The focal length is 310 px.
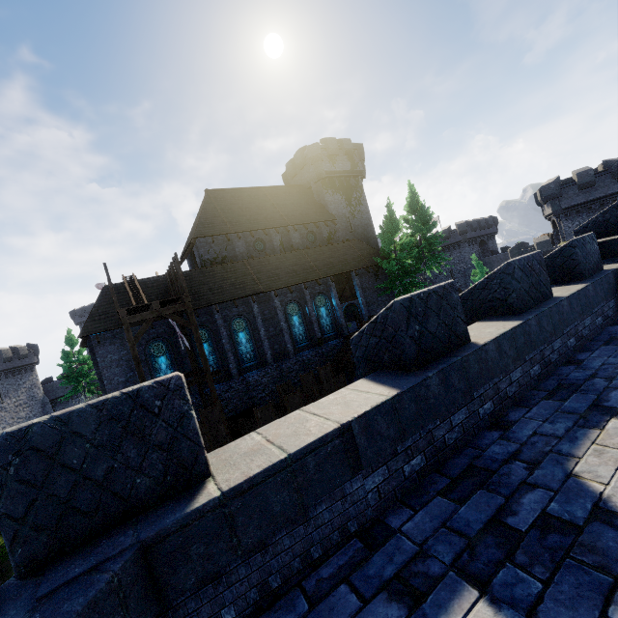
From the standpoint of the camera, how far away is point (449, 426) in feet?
12.7

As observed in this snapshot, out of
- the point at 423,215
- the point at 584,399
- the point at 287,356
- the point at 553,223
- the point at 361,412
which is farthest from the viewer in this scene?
the point at 553,223

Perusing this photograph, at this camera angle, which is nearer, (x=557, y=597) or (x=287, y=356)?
(x=557, y=597)

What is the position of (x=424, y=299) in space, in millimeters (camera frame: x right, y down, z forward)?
(1605, -128, 4297)

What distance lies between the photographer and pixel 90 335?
62.8 ft

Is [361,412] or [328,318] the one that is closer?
[361,412]

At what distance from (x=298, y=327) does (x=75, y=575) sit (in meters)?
25.2

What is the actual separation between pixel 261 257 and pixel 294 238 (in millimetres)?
5151

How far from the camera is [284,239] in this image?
30.8 meters

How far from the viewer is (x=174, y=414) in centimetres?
268

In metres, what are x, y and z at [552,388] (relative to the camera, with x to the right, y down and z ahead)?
(3.78, 1.24, 4.79)

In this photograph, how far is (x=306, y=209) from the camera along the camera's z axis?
109 feet

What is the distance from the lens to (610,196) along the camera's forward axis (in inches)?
1254

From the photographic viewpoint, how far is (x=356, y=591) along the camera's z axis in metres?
2.49

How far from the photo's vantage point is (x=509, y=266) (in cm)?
558

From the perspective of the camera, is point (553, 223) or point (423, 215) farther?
point (553, 223)

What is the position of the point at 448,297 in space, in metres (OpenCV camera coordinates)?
(2.06, -0.16, 4.57)

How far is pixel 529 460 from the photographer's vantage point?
11.1ft

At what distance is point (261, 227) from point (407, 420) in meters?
27.8

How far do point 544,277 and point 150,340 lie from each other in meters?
21.8

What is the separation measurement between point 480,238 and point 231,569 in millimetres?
61722

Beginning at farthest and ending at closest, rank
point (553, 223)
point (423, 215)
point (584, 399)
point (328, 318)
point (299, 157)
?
point (553, 223) > point (299, 157) > point (423, 215) > point (328, 318) > point (584, 399)

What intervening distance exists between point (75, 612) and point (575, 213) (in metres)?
45.6
